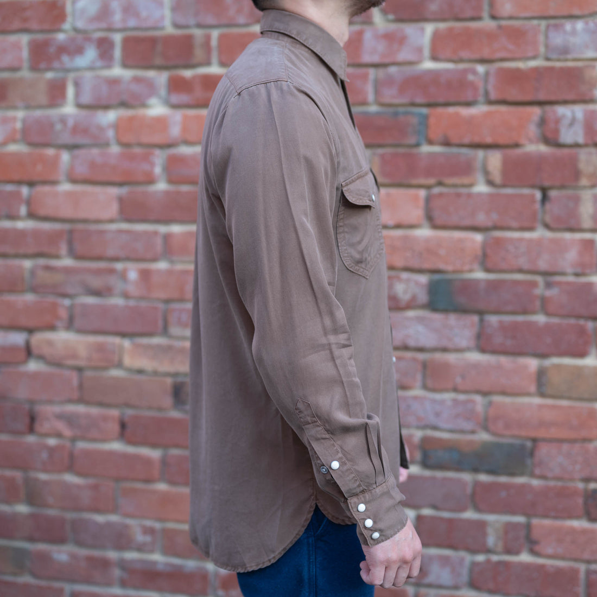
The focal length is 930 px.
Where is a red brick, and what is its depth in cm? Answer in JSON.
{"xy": [482, 375], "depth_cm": 179.7}
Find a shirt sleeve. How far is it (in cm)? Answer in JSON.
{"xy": [302, 292], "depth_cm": 116.3}
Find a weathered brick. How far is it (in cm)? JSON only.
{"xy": [476, 455], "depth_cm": 182.1}
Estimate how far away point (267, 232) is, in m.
1.151
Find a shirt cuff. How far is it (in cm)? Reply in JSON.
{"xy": [378, 513], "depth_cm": 118.8}
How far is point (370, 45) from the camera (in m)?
1.771
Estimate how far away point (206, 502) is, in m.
1.365
